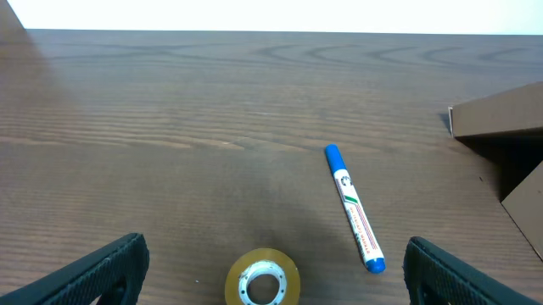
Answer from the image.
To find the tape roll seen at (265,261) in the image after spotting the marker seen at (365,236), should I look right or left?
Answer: Left
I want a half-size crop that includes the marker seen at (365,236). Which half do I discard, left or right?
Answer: Left
